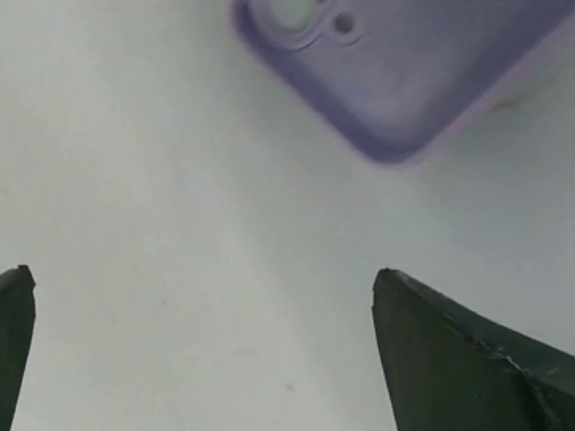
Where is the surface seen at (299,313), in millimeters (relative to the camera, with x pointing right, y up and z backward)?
(4, -37, -236)

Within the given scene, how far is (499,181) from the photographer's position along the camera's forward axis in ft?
0.591

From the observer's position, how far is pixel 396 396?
0.135 metres

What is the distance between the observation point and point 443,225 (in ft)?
0.636

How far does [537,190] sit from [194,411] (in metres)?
0.189

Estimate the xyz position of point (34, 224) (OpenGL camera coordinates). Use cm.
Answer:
(-12.2, -0.4, -28.9)

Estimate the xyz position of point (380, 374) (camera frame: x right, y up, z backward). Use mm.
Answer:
(33, -57, -230)

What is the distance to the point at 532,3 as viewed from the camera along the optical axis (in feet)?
0.517

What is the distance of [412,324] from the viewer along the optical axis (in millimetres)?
125

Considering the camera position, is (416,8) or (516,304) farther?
(516,304)

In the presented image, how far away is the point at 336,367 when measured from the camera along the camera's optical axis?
23.9cm

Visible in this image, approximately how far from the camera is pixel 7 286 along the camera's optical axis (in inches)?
4.93

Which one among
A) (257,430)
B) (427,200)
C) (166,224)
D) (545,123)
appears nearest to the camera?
(545,123)

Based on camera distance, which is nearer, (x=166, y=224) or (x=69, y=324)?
(x=166, y=224)

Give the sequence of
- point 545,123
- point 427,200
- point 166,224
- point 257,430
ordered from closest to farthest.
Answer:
point 545,123 → point 427,200 → point 166,224 → point 257,430

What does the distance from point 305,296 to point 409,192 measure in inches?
2.35

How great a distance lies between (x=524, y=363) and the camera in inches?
3.71

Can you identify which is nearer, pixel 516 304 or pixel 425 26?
pixel 425 26

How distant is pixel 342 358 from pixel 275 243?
0.050 meters

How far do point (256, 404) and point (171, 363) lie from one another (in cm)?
4.5

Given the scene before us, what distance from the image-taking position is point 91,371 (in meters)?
0.321

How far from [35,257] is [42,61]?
0.106m

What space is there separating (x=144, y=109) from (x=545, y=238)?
0.458ft
